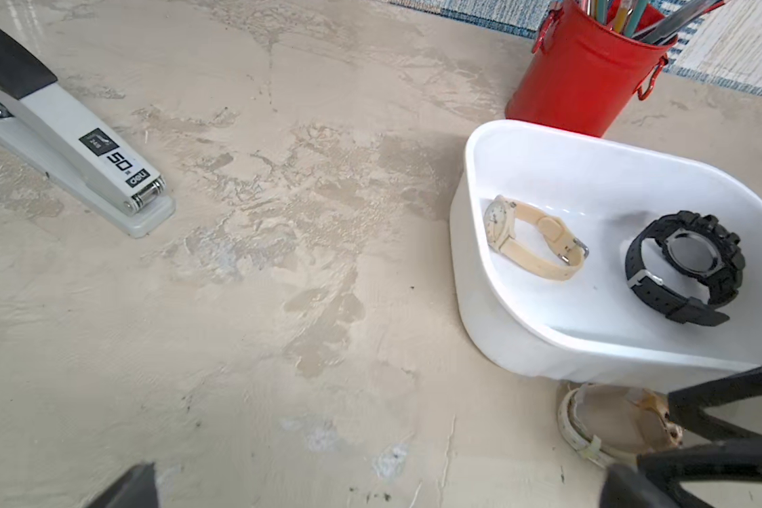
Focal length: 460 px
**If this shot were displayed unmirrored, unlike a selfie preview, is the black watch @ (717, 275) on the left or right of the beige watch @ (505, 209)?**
Right.

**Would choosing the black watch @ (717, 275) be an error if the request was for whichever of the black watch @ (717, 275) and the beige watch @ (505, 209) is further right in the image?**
No.

